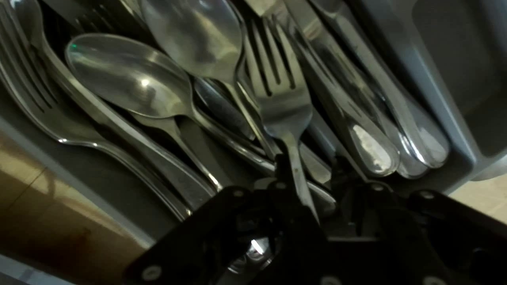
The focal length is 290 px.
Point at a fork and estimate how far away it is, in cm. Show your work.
Pixel: (282, 111)
Opposite edges: (263, 126), (312, 114)
Size in pixels = √((312 - 263)² + (126 - 114)²) = 50 px
Real size ≈ 2.5 cm
Depth = focal length × real size / size in pixels = 290 × 2.5 / 50 = 14.5 cm
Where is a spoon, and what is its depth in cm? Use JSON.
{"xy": [130, 75], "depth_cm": 14.8}
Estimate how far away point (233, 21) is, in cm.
14.1
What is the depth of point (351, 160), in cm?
17.5
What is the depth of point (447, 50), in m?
0.20
